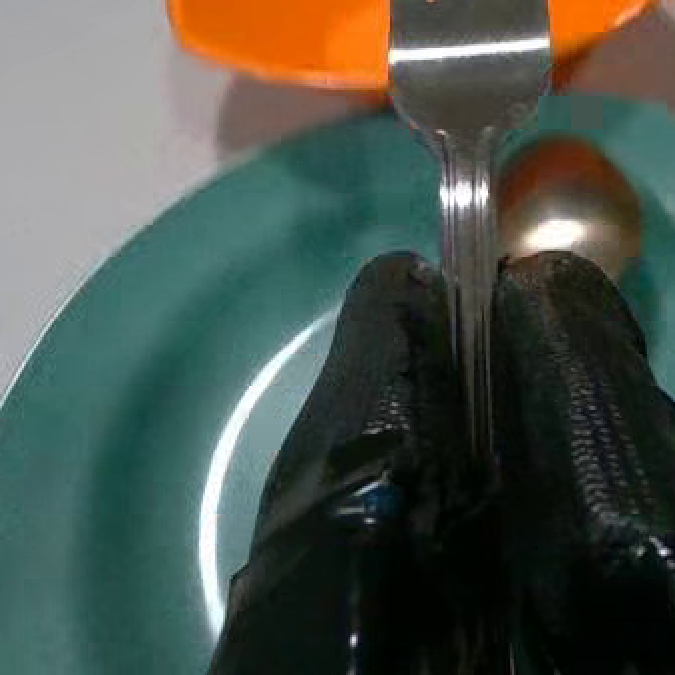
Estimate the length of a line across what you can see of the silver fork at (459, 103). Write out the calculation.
Actual span ≈ 2.1 cm
Edge pixels: (394, 103), (537, 103)
Apparent span = 537 - 394 = 143 px
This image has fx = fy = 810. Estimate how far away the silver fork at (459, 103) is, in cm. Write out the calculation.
Depth = focal length × actual span / apparent span = 810 × 2.1 / 143 = 11.9 cm
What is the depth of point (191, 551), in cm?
18.2
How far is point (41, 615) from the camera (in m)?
0.166
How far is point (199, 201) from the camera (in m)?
0.225
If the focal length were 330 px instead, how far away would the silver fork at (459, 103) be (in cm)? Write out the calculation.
Depth = focal length × actual span / apparent span = 330 × 2.1 / 143 = 4.8 cm
